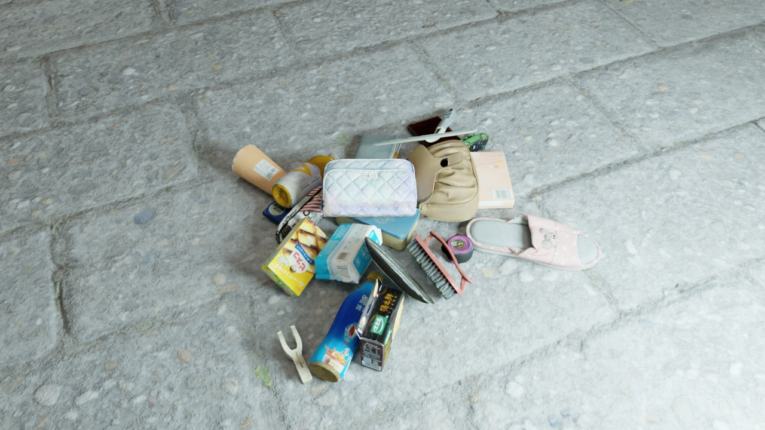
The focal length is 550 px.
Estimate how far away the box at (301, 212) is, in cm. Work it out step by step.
Opposite edges: (275, 240), (322, 197)
Real size ≈ 13.3 cm
Size in the image = √((322 - 275)² + (240 - 197)²) = 64 px
Depth = focal length × real size / size in the image = 550 × 13.3 / 64 = 114.3 cm
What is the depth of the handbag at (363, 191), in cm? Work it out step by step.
Opposite edges: (322, 187), (416, 187)
Real size ≈ 19.1 cm
Size in the image = 416 - 322 = 94 px
Depth = focal length × real size / size in the image = 550 × 19.1 / 94 = 111.8 cm
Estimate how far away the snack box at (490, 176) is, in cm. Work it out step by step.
Opposite edges: (489, 151), (497, 208)
Real size ≈ 13.2 cm
Size in the image = √((497 - 489)² + (208 - 151)²) = 58 px
Depth = focal length × real size / size in the image = 550 × 13.2 / 58 = 125.2 cm
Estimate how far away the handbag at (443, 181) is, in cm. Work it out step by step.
Opposite edges: (448, 140), (448, 221)
Real size ≈ 17.9 cm
Size in the image = 221 - 140 = 81 px
Depth = focal length × real size / size in the image = 550 × 17.9 / 81 = 121.5 cm
